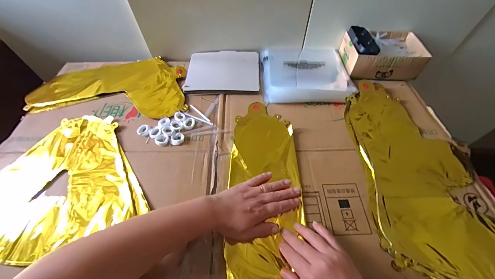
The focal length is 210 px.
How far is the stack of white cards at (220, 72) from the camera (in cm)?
59.2
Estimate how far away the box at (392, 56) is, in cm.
58.0
